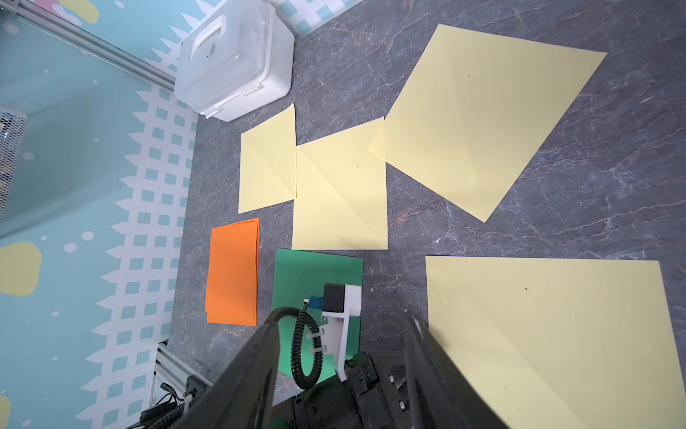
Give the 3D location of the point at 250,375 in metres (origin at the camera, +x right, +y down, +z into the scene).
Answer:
(-0.028, 0.051, 0.078)

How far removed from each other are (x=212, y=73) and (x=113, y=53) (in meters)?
0.410

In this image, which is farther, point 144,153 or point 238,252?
point 144,153

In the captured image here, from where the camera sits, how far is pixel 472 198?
29.0cm

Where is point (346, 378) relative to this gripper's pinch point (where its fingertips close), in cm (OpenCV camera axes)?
(0.9, 10.7, 14.1)

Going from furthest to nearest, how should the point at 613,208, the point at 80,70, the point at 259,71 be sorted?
1. the point at 80,70
2. the point at 259,71
3. the point at 613,208

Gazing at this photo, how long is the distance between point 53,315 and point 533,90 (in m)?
0.984

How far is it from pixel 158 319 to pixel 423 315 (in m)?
0.781

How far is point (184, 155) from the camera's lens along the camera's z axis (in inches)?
31.18

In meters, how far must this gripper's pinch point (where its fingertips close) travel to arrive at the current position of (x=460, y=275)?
0.241

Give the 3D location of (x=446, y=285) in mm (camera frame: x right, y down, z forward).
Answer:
(133, 88, 293)

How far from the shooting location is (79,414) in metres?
0.574

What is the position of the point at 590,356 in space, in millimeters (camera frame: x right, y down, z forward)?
(229, 126, 217)

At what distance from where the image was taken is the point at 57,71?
0.570m

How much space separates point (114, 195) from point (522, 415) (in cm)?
91.1

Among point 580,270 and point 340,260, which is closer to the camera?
point 580,270

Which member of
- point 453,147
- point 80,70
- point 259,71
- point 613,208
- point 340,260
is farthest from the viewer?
point 80,70

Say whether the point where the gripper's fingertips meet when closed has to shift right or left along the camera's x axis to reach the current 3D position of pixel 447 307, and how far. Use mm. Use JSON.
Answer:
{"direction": "right", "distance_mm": 132}

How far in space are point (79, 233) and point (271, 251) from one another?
0.514m

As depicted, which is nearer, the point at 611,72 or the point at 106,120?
the point at 611,72

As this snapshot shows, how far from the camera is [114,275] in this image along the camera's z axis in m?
0.637

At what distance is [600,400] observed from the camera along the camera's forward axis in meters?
0.210

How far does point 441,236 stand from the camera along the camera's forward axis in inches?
11.95

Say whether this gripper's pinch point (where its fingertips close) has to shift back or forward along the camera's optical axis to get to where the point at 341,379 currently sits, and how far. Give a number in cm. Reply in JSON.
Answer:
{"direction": "forward", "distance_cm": 14.4}

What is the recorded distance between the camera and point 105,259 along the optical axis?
62.4 cm

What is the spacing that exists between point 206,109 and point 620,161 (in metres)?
0.703

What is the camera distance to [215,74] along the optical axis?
0.472 m
